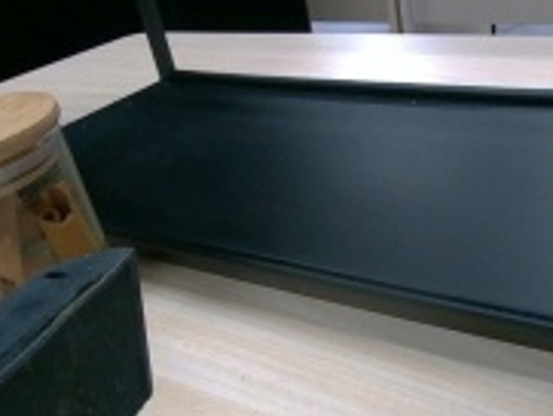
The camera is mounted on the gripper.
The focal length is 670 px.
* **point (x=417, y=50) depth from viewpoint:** 652 mm
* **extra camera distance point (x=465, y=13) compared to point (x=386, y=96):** 1580 mm
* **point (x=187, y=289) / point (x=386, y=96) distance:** 255 mm
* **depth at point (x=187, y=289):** 341 mm
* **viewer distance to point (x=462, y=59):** 599 mm
